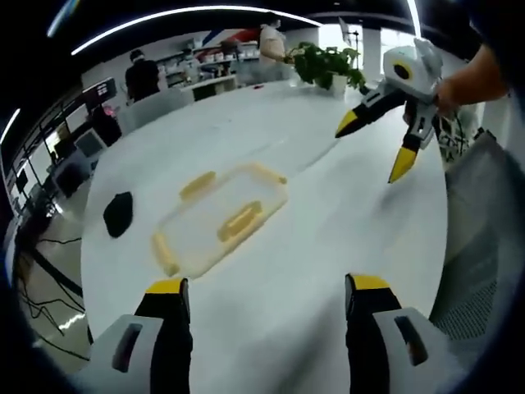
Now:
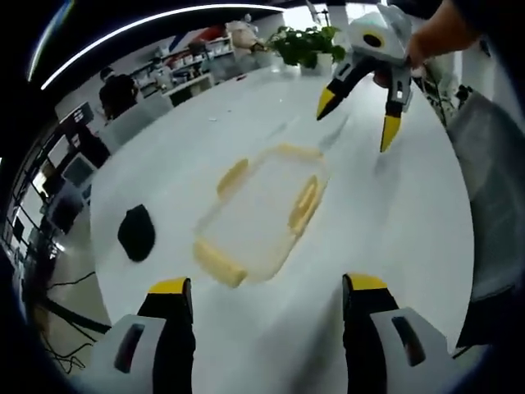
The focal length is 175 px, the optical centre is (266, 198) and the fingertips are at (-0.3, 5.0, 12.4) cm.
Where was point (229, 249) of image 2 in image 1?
[176, 247]
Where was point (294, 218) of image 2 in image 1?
[224, 234]
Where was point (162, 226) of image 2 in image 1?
[140, 213]
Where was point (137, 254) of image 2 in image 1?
[114, 232]
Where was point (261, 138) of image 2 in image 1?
[243, 153]
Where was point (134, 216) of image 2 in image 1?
[120, 200]
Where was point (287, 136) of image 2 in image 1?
[266, 156]
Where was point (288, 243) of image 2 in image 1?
[218, 254]
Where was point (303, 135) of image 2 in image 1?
[281, 157]
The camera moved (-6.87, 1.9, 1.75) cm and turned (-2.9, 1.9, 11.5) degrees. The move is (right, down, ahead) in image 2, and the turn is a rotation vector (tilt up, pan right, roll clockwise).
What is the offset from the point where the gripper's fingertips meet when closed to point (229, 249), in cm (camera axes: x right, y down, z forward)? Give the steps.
Match in image 1: (176, 247)
Lens distortion: too large to triangulate
Depth ≈ 18.1 cm
Right of the camera ≈ -4.0 cm
Down from the camera ≈ 5.6 cm
Offset = (right, down, depth) - fingertips = (-4.0, 5.6, 18.1) - (-0.3, 5.0, 12.4) = (-3.7, 0.6, 5.7) cm
Between the fingers? no
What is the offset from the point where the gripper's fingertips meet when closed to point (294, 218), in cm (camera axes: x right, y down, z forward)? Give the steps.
Match in image 1: (224, 234)
Lens distortion: small
Corrected for the turn = (224, 234) rotated by (2.9, -1.9, -11.5) degrees = (225, 233)
Parallax in x = 225 - 294 = -69 px
Pixels from centre = 225 - 266 = -41 px
Depth = (focal length × move right - pixels from centre × move ahead) / parallax = (175 × (-6.87) - (-41) × 1.75) / (-69) = (-1202.25 - (-71.75)) / (-69) = -1130.5 / (-69) = 16.4 cm
Right of the camera = (x - centre x) × depth / focal length = (294 - 266) × 16.4 / 175 = 2.6 cm
Down from the camera = (y - centre y) × depth / focal length = (218 - 198) × 16.4 / 175 = 1.9 cm
Offset = (right, down, depth) - fingertips = (2.6, 1.9, 16.4) - (-0.3, 5.0, 12.4) = (2.9, -3.1, 4.0) cm
Between the fingers? no
